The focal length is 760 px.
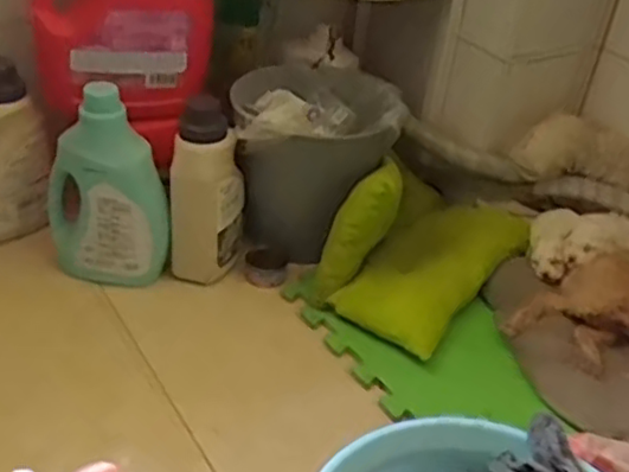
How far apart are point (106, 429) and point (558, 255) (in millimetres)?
704

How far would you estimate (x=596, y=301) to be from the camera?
1.097m

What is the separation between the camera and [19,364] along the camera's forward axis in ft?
3.087

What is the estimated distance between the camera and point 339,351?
1059 millimetres

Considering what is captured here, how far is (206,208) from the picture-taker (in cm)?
108.4

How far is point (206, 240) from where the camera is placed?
1108 mm

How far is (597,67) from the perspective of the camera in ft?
4.272

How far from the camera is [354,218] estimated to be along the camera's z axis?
3.482ft

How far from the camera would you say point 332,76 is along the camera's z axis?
1.273m

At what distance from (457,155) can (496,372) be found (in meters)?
0.418

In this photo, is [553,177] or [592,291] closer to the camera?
[592,291]

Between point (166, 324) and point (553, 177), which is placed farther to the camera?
point (553, 177)

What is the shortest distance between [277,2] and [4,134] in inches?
19.22

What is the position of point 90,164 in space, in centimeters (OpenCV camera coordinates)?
(-29.8, -9.5, 100.3)

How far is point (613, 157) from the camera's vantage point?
126.6 centimetres

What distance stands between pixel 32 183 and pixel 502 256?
72.8 centimetres

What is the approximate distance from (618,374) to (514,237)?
0.802ft

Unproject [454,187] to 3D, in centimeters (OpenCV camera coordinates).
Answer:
(25.0, -8.6, 136.9)

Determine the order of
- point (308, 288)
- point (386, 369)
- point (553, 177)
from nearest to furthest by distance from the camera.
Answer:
1. point (386, 369)
2. point (308, 288)
3. point (553, 177)

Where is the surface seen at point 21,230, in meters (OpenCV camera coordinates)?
(-0.454, -0.008, 1.167)

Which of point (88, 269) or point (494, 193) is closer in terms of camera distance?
point (88, 269)

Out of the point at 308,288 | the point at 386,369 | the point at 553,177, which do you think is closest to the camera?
the point at 386,369

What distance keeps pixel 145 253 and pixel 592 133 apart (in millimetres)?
740
